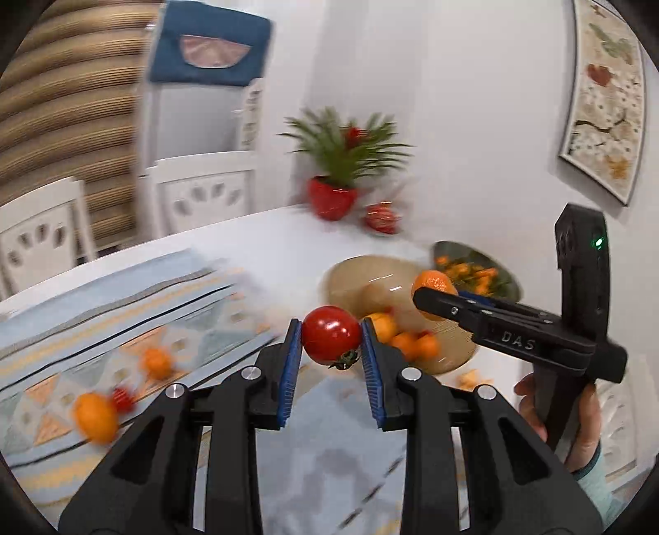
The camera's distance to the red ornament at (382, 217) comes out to 71.9 cm.
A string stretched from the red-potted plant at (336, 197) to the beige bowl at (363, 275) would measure 33.0 cm.
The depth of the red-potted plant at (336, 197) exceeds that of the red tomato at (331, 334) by 60.8 cm.
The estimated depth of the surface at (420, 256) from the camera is 71.8 cm.
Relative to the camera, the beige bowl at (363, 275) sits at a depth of 47.9 cm.
